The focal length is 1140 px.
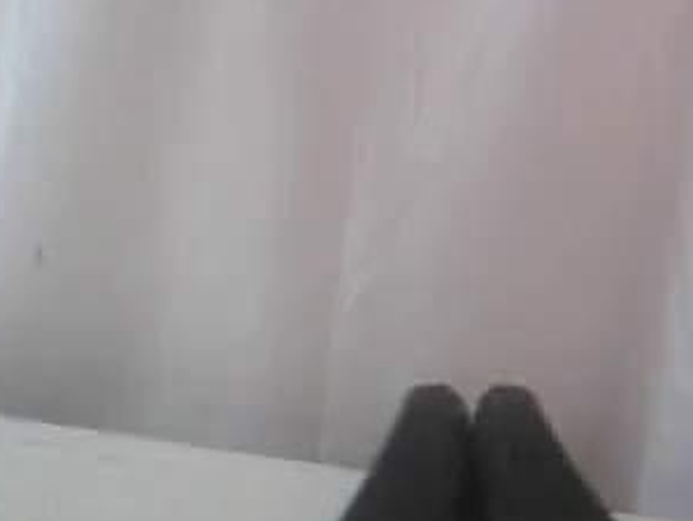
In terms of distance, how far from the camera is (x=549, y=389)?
32.96 inches

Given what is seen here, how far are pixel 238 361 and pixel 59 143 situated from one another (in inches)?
7.88

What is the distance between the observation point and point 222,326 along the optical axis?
0.845 metres

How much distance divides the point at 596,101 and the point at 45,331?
1.405 ft

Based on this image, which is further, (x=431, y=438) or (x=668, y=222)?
(x=668, y=222)

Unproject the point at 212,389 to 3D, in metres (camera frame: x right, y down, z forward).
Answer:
(-0.096, 0.093, 0.859)

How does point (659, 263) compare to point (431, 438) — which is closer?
point (431, 438)

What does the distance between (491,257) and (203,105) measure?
22.9cm

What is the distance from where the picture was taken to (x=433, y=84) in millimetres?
784

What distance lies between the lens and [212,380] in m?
0.856

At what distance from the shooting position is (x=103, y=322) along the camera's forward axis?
2.800 feet

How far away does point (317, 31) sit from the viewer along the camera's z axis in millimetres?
782

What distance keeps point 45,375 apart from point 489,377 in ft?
1.060

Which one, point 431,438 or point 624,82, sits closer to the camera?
point 431,438

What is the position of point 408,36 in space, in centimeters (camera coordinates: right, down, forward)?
(4.2, -15.4, 77.7)

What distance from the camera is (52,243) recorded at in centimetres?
84.2

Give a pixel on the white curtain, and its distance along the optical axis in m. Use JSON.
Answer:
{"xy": [291, 10], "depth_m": 0.780}

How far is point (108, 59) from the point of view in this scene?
80.3cm
